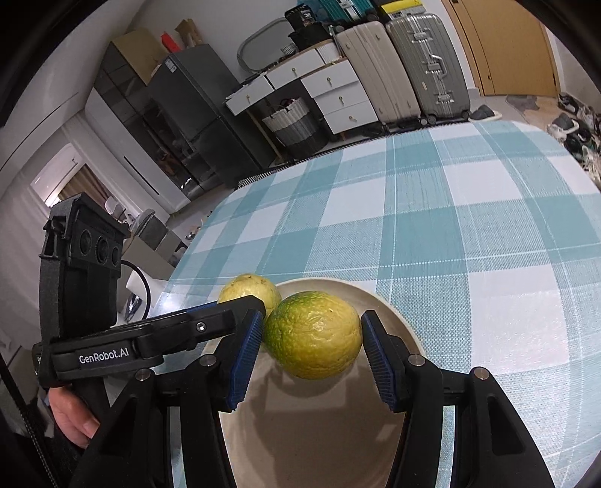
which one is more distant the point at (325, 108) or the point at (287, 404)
the point at (325, 108)
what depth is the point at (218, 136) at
roughly 1.654 m
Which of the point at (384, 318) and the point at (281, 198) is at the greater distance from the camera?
the point at (281, 198)
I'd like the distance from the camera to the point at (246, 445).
roughly 0.134 m
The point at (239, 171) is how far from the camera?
roughly 1.958 m
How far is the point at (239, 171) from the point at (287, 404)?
roughly 2.138 m
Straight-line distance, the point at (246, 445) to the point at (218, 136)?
roughly 2.081 m
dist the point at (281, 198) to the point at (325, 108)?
roughly 1.351 m
